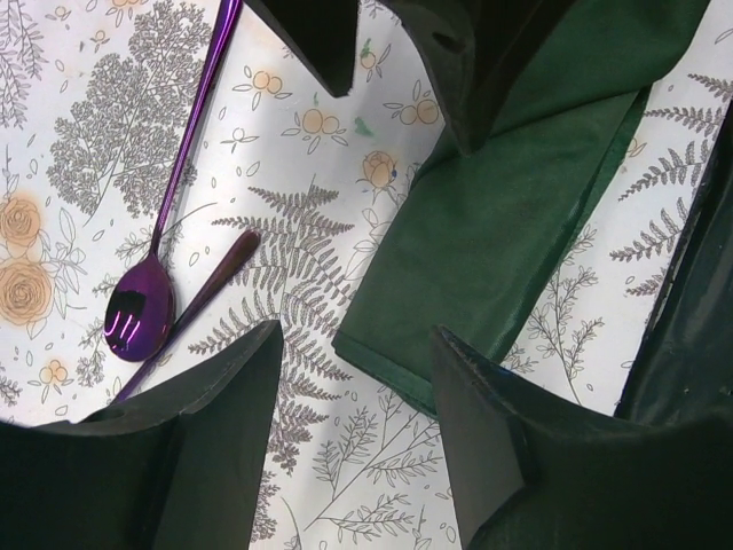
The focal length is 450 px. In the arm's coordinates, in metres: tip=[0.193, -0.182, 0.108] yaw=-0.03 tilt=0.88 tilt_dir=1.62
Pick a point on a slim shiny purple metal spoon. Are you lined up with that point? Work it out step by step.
Slim shiny purple metal spoon: at (141, 308)
Spot straight below the gripper: (366, 319)
Gap right in the image ≈ -0.119 m
Gap up in the image ≈ 0.002 m
Image right, in the arm's axes = (cos(yaw), sin(yaw)) = (cos(-0.03), sin(-0.03)) = (1.000, -0.030)
Image up, in the arm's axes = (-sin(yaw), cos(yaw)) = (0.030, 1.000)
Move = gap right · image right + gap up · image up = -0.119 · (1.000, -0.030) + 0.002 · (0.030, 1.000) = (-0.119, 0.006) m
Goal = tip + move = (0.193, -0.182) + (-0.119, 0.006) = (0.074, -0.176) m
Length of the move = √((-0.119)² + 0.006²) = 0.119 m
Lined up (within 0.02 m)? 0.119 ≥ 0.02, so no
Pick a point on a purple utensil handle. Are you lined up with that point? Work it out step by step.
Purple utensil handle: at (245, 245)
Spot straight below the gripper: (366, 319)
Gap right in the image ≈ -0.069 m
Gap up in the image ≈ 0.037 m
Image right, in the arm's axes = (cos(yaw), sin(yaw)) = (cos(-0.03), sin(-0.03)) = (1.000, -0.030)
Image up, in the arm's axes = (-sin(yaw), cos(yaw)) = (0.030, 1.000)
Move = gap right · image right + gap up · image up = -0.069 · (1.000, -0.030) + 0.037 · (0.030, 1.000) = (-0.068, 0.039) m
Goal = tip + move = (0.193, -0.182) + (-0.068, 0.039) = (0.125, -0.143) m
Length of the move = √((-0.068)² + 0.039²) = 0.078 m
Lined up (within 0.02 m)? 0.078 ≥ 0.02, so no
